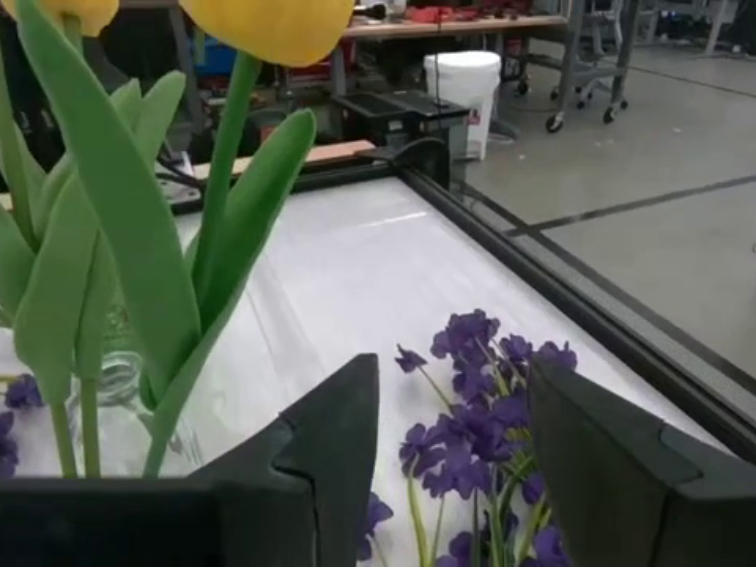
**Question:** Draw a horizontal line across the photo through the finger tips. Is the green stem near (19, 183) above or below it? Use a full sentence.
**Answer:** In the photo, the green stem near (19, 183) is above the finger tips.

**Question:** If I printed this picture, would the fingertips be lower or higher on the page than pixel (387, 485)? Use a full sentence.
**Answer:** In the picture, the fingertips appear higher than pixel (387, 485).

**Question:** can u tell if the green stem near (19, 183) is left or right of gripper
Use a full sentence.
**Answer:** The green stem near (19, 183) is positioned to the gripper's left.

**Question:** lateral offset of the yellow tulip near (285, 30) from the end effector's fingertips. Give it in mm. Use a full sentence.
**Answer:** Laterally, the yellow tulip near (285, 30) lies away from the gripper tips by 32 mm left.

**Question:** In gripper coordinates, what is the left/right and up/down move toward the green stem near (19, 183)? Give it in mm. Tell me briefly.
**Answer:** Move the gripper 124 mm left and 32 mm up.

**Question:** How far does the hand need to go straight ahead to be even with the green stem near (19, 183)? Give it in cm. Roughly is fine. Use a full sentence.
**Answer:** Counting only the direction the gripper points, the green stem near (19, 183) is ahead of the jaw tips by 5 cm.

